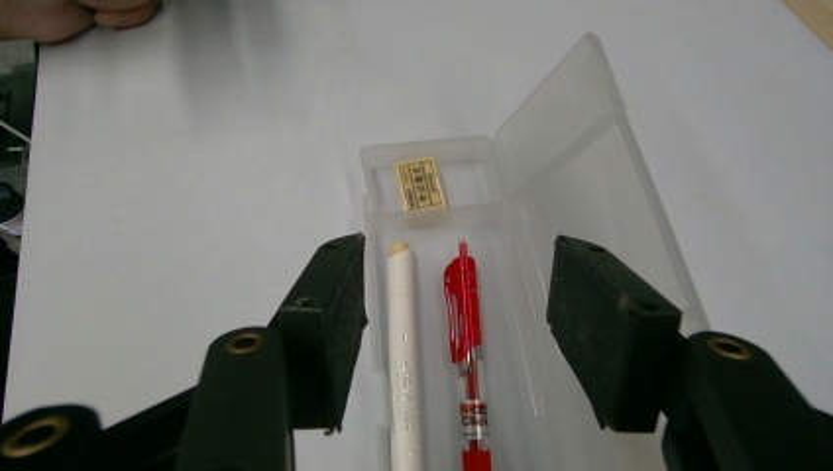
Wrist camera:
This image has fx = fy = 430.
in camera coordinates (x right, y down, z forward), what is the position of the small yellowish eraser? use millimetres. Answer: 2, -27, 224
